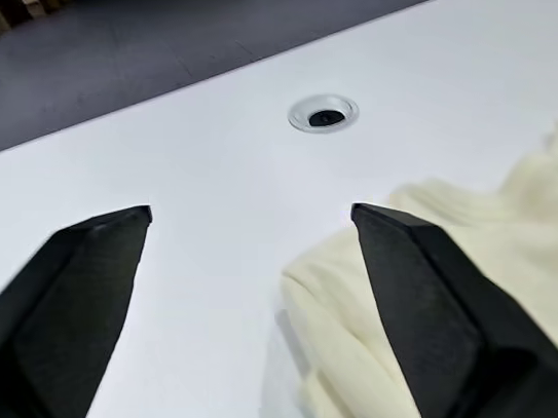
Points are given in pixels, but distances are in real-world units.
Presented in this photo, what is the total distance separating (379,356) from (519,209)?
140 mm

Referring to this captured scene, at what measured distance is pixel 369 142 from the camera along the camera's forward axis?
276 mm

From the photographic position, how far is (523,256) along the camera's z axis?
182mm

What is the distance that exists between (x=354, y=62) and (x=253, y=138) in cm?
16.8

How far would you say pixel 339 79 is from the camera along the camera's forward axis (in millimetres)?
352

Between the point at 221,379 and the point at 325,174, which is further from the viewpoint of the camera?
the point at 325,174

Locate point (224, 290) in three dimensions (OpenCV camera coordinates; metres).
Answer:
(-0.035, 0.051, 0.196)

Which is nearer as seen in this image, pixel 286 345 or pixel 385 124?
pixel 286 345

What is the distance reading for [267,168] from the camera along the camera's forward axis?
272 mm

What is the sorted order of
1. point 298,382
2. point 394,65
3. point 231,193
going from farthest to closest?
point 394,65 > point 231,193 > point 298,382

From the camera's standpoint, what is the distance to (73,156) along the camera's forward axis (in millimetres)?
326

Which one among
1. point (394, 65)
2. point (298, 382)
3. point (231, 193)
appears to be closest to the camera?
point (298, 382)

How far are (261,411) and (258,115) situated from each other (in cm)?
26.6

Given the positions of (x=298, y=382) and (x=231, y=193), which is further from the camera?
(x=231, y=193)

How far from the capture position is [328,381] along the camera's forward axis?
152mm

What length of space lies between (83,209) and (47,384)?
25.5cm

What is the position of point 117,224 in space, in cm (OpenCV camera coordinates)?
(-4.2, 0.4, 8.0)

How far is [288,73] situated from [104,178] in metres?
0.237

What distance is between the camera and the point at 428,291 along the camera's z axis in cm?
6.3

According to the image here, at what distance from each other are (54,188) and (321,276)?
269mm

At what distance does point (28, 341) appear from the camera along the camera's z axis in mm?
50

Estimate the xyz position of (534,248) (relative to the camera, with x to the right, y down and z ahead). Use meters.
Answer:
(0.150, 0.023, 0.185)

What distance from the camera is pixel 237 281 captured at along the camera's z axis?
0.198m
